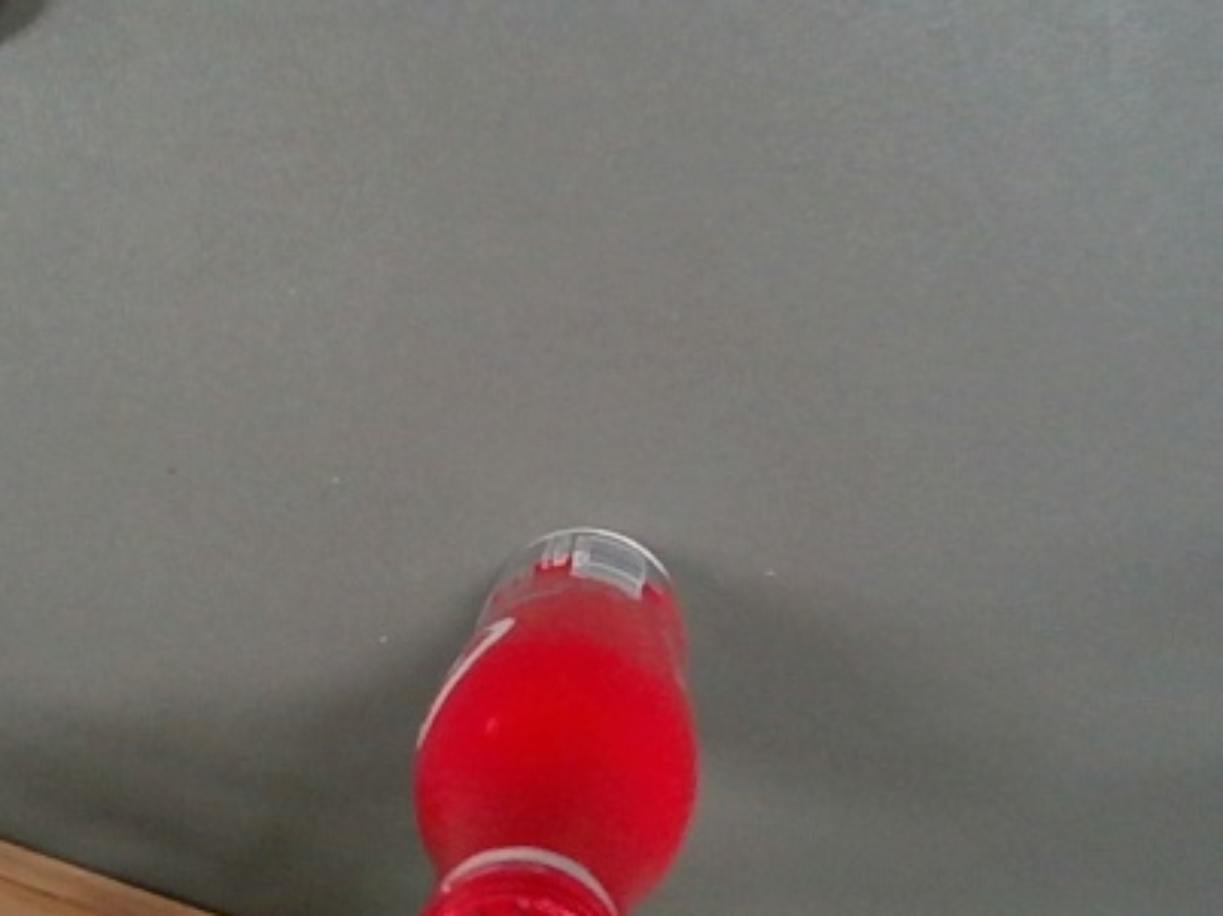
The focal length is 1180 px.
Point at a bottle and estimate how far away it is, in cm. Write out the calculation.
Location: (558, 744)
Edges: (418, 819), (682, 833)
Apparent span = sqrt((682 - 418)^2 + (833 - 819)^2) = 264 px
Real span: about 4.4 cm
Depth = focal length * real span / apparent span = 1180 * 4.4 / 264 = 19.7 cm
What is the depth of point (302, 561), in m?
0.321
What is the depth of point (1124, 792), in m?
0.326
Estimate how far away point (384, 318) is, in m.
0.306
